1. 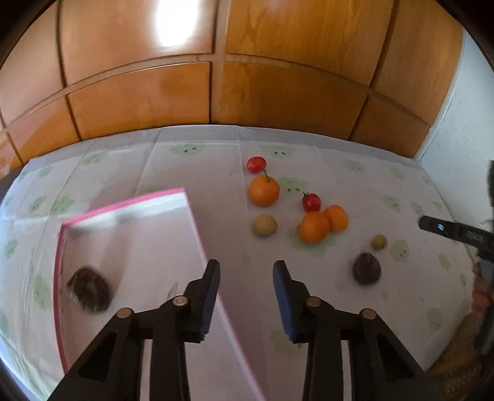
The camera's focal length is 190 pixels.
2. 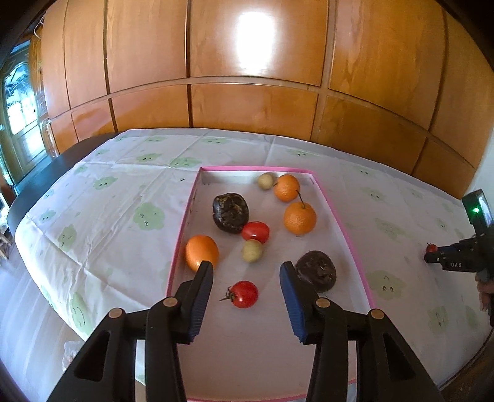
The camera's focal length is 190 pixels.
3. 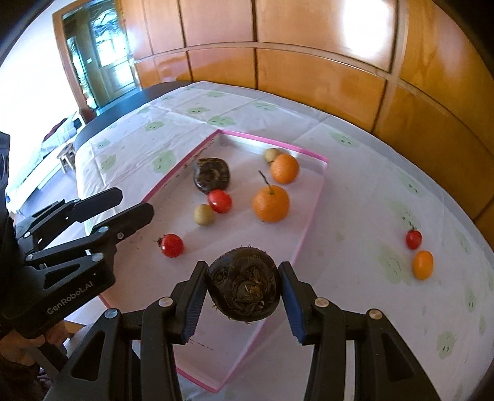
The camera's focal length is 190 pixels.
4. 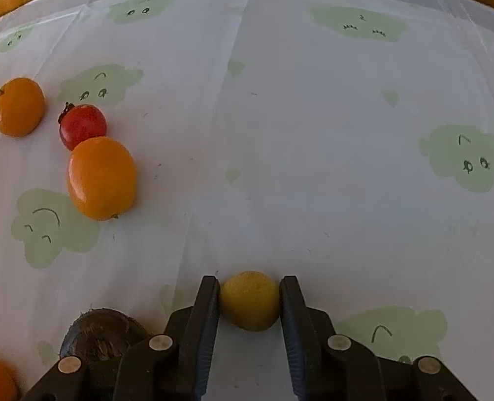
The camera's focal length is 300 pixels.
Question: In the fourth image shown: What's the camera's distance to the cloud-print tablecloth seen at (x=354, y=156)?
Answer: 0.140 m

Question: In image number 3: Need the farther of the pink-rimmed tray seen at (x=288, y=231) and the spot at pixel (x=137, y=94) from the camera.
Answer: the spot at pixel (x=137, y=94)

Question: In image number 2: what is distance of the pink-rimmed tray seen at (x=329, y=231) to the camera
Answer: 0.236 m

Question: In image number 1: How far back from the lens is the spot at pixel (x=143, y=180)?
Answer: 0.258 m

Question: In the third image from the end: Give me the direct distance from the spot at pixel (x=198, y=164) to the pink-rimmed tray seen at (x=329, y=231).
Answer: 0.261 m

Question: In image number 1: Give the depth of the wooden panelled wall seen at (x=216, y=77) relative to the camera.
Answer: 0.312 m

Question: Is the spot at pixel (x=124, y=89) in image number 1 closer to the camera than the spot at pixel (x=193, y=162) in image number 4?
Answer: no

